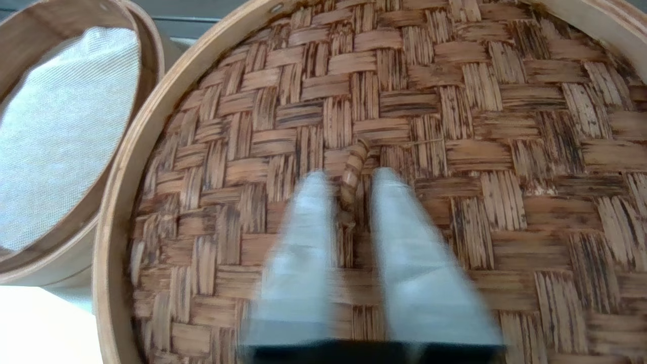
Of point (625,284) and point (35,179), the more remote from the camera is point (35,179).
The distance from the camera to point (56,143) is 32.4 cm.
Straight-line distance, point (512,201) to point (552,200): 1.5 cm.
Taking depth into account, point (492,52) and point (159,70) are 25.4 cm apart.
